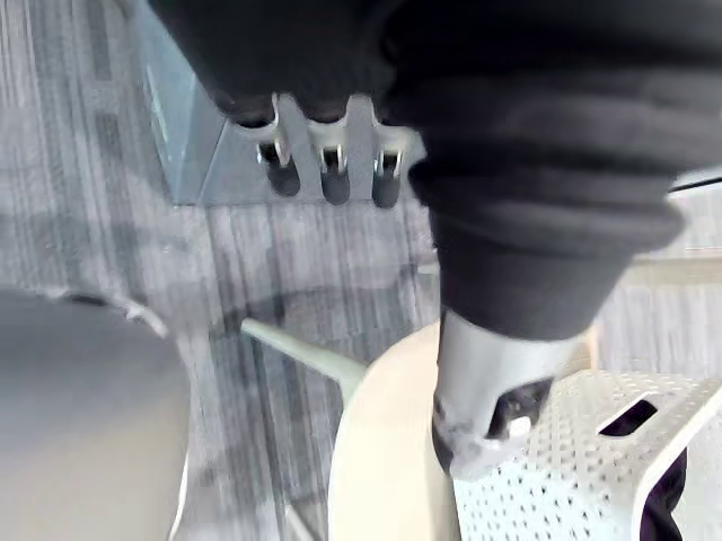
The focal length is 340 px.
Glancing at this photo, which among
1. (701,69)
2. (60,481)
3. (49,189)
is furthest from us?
(49,189)

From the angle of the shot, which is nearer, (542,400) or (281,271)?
(542,400)

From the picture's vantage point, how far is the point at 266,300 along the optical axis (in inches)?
24.65

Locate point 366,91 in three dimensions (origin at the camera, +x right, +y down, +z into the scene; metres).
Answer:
(-0.001, -0.041, 0.073)

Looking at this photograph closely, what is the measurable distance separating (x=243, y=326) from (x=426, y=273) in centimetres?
44.1

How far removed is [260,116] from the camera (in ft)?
0.374

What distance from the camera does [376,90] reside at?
70 mm

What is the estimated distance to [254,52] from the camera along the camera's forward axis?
7.3 cm

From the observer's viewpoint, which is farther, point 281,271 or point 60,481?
point 281,271

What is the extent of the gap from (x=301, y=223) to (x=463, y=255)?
2.105ft

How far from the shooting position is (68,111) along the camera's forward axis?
0.500m

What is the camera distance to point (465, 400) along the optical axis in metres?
0.087

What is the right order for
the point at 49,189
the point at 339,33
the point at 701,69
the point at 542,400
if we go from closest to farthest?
the point at 701,69 → the point at 339,33 → the point at 542,400 → the point at 49,189

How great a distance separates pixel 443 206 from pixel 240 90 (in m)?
0.064

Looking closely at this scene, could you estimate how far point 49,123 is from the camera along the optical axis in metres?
0.488

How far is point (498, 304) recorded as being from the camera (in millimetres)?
67

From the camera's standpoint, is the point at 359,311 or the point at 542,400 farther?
the point at 359,311

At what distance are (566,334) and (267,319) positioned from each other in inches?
23.74

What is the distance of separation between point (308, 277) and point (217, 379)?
0.788ft

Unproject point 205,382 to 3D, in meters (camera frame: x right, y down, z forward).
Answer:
(-0.271, 0.167, 0.564)

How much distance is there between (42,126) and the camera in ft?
1.584

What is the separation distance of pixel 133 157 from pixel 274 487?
0.600m

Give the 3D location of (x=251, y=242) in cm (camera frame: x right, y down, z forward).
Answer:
(-21.7, -7.0, 62.1)
